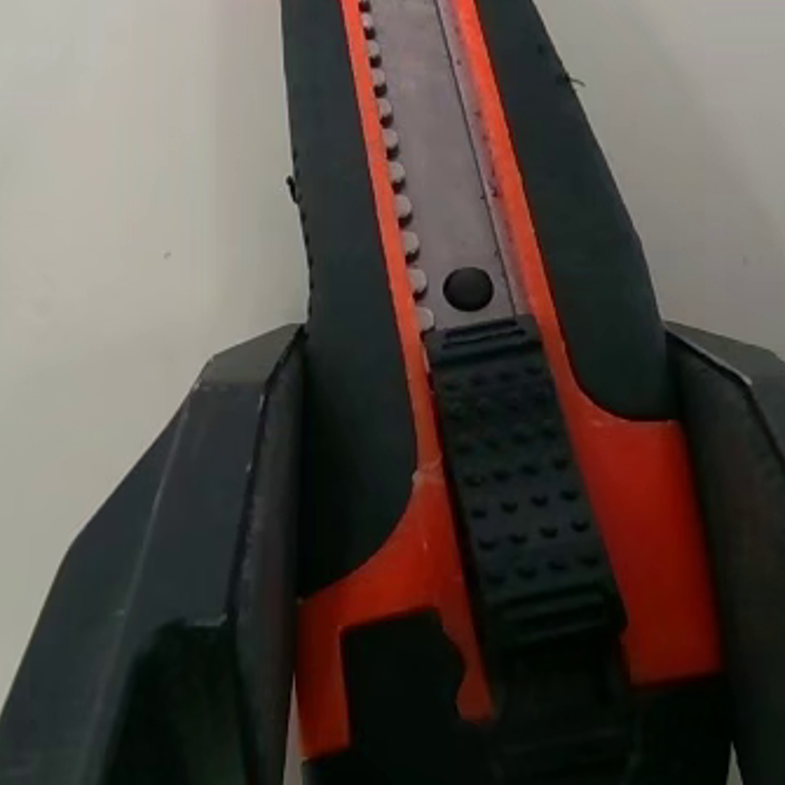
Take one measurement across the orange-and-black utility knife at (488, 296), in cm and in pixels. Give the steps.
Physical span ≈ 3.4 cm
Edges: (310, 301), (652, 293)
Span in pixels = √((652 − 310)² + (301 − 293)²) = 342 px
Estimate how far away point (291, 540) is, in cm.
8.0
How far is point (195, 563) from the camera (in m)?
0.06
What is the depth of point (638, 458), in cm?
8.3
